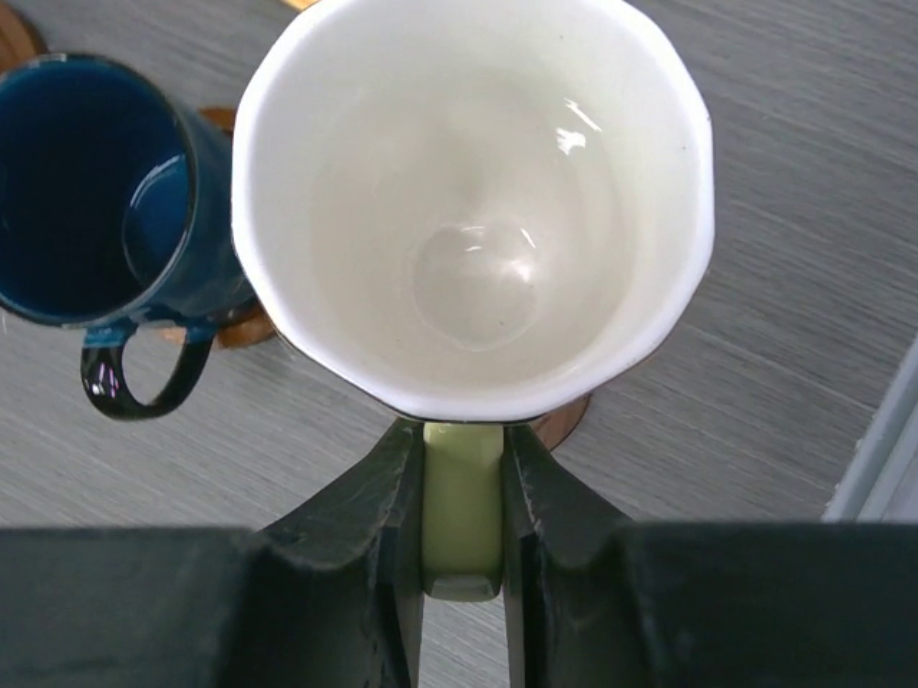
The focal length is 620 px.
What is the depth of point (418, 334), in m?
0.133
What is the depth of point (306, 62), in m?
0.104
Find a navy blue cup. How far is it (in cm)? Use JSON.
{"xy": [88, 165], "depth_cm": 24.3}
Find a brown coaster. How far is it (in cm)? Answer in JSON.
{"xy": [3, 36], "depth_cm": 29.0}
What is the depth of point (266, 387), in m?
0.285
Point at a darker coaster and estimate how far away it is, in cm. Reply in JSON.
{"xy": [253, 328], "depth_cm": 27.9}
